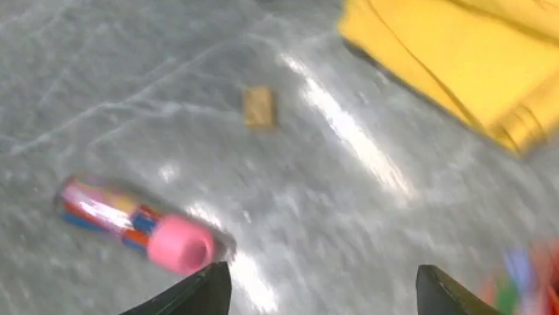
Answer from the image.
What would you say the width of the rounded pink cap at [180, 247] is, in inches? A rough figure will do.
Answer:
2 inches
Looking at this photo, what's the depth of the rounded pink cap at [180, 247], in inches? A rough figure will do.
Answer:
14 inches
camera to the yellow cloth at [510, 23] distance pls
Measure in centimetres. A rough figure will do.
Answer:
35 centimetres
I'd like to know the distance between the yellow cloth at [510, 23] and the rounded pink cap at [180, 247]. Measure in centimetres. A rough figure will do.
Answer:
29 centimetres
